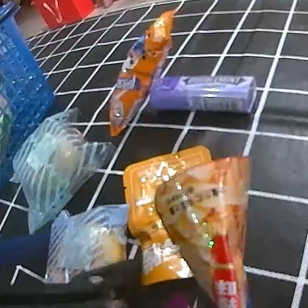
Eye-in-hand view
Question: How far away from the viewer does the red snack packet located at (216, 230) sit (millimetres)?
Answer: Roughly 84 mm

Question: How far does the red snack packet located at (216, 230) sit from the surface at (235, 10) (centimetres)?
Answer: Roughly 30.5 cm

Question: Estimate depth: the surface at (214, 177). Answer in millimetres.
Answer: Roughly 89 mm

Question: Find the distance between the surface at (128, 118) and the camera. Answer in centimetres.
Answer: Roughly 24.1 cm

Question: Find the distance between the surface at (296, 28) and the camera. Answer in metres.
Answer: Roughly 0.254 m

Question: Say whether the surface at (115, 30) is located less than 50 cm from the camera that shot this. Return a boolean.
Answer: True

